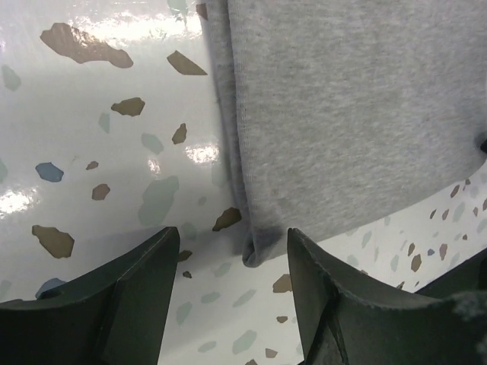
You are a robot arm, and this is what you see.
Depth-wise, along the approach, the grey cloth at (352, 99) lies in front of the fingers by 0.068 meters.
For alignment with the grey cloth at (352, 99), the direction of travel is right.
